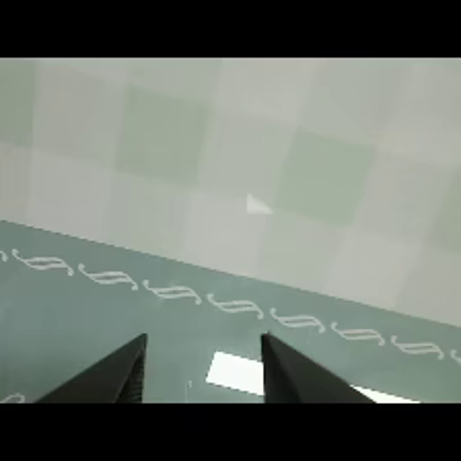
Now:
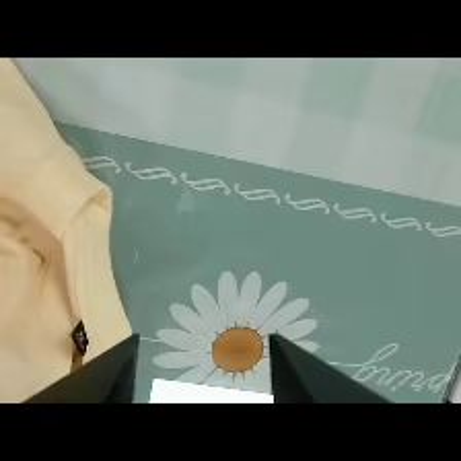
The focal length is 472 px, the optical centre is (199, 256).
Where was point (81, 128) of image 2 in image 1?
[163, 257]
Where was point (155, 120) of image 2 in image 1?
[247, 253]
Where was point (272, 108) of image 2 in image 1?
[391, 246]
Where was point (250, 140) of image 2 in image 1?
[358, 280]
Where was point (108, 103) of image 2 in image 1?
[195, 233]
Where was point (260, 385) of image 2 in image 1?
out of view
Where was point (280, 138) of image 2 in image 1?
[397, 280]
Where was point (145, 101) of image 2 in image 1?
[238, 233]
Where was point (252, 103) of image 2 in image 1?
[366, 241]
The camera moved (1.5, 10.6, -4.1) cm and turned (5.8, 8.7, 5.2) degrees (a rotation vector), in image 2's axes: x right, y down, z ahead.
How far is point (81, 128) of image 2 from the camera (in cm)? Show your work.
In image 1: (163, 257)
Lens distortion: small
Corrected for the turn = (163, 257) rotated by (-5.8, -8.7, -5.2) degrees = (92, 312)
Shift in y = 312 - 128 = 184 px
Pixels from centre = 312 - 256 = 56 px
Depth = (focal length * move down - pixels from centre * move ahead) / shift = (472 * 10.6 - 56 * (-4.1)) / 184 = (5003.2 - (-229.6)) / 184 = 5232.8 / 184 = 28.4 cm
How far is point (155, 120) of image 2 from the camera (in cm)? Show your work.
In image 1: (247, 253)
Lens distortion: small
Corrected for the turn = (247, 253) rotated by (-5.8, -8.7, -5.2) degrees = (177, 300)
Shift in y = 300 - 120 = 180 px
Pixels from centre = 300 - 256 = 44 px
Depth = (focal length * move down - pixels from centre * move ahead) / shift = (472 * 10.6 - 44 * (-4.1)) / 180 = (5003.2 - (-180.4)) / 180 = 5183.6 / 180 = 28.8 cm
